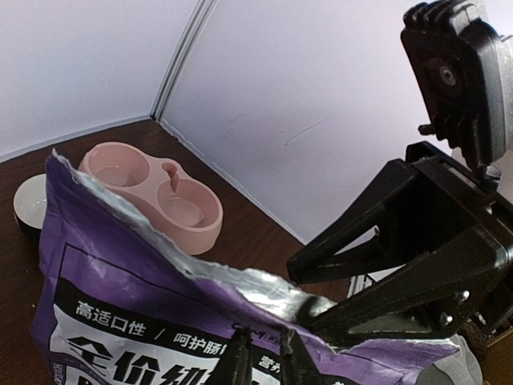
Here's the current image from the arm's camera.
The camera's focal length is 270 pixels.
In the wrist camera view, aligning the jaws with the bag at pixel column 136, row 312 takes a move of 5.2 cm to the left and 0.7 cm up.
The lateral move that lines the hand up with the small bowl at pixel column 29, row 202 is 35.6 cm to the left.
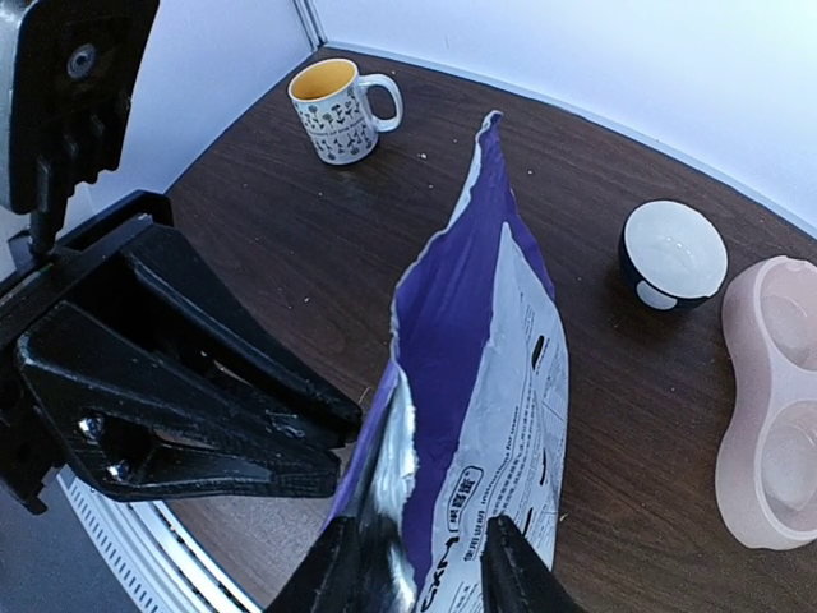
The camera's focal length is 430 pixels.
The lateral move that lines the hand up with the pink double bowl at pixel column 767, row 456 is 33.7 cm to the right.
